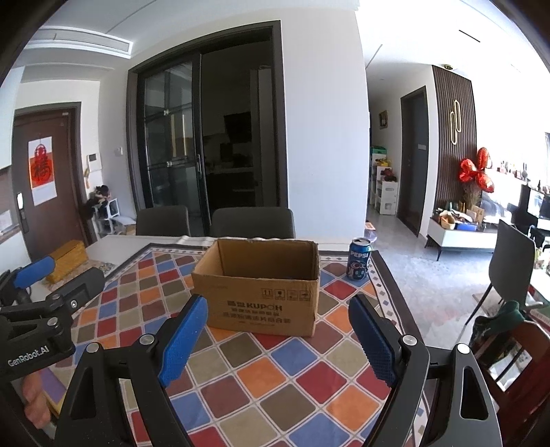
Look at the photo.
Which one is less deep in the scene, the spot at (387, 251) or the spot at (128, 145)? the spot at (128, 145)
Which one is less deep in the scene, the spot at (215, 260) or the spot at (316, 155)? the spot at (215, 260)
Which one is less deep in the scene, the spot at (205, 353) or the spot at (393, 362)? the spot at (393, 362)
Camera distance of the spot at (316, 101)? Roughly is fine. approximately 4 ft
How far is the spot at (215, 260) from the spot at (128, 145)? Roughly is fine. approximately 6 ft
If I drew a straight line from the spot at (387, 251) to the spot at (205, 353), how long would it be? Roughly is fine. approximately 8 ft
